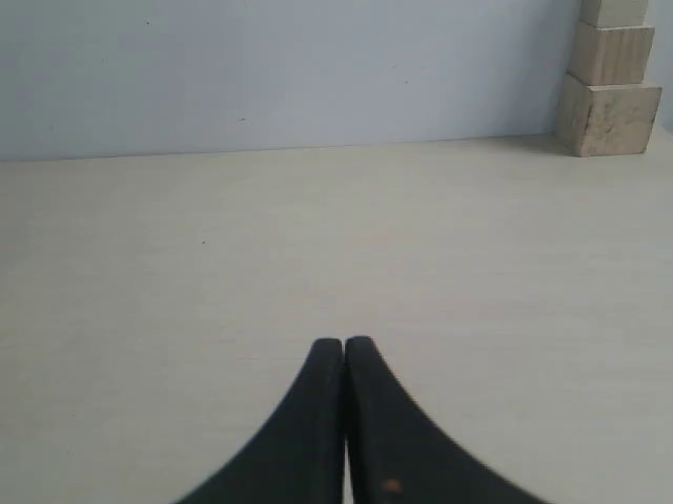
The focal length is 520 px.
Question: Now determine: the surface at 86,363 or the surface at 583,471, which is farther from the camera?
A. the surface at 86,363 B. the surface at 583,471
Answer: A.

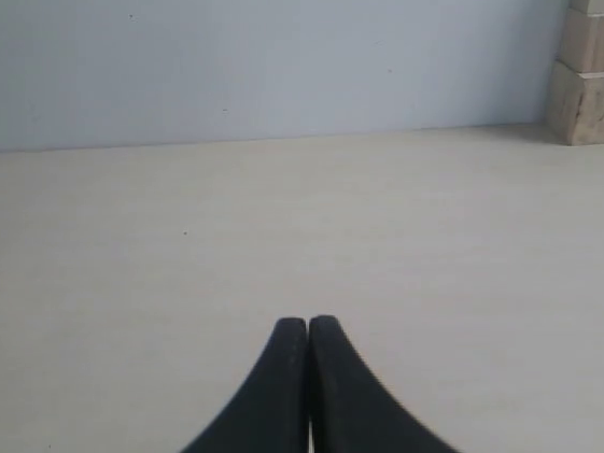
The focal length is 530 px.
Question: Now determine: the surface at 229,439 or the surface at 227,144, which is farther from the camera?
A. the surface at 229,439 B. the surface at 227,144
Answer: B.

